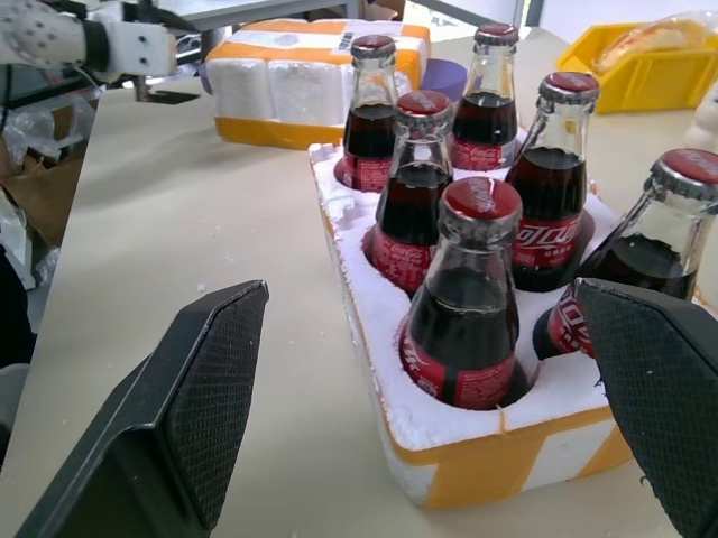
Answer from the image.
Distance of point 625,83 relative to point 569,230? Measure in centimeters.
Looks like 44cm.
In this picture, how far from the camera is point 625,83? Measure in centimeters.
It's roughly 56cm from the lens.
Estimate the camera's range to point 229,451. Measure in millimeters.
Close to 75mm.
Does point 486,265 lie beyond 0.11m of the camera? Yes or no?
yes
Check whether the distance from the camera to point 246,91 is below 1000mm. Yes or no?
yes
